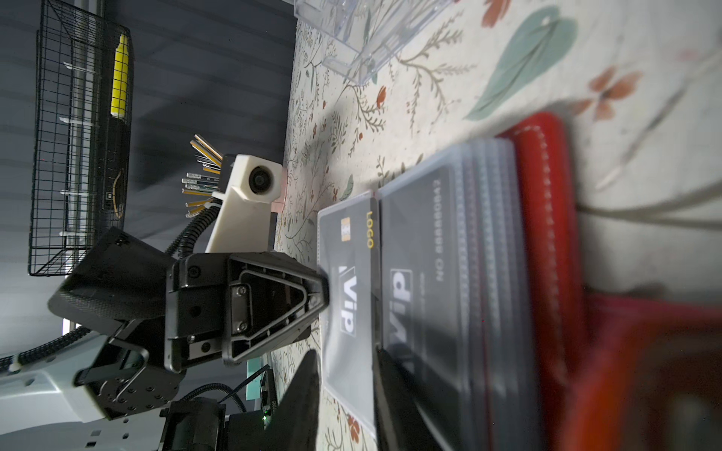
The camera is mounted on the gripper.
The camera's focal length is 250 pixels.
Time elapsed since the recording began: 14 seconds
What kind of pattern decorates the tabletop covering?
It has a botanical pattern of leaves, sprigs and flowers on a pale background.
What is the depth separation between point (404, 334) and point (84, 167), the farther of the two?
Point (84, 167) sits 39.7 centimeters further back.
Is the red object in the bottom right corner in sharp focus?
No, that object appears blurred.
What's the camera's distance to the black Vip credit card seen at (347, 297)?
11.9 centimeters or so.
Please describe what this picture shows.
A robotic gripper is positioned at a row of grey cards standing upright on a patterned surface, with red items beside them and another robotic device in the background.
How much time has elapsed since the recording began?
14 seconds
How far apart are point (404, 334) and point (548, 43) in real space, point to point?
Just about 8.9 centimeters.
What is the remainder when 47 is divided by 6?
The remainder is 5.
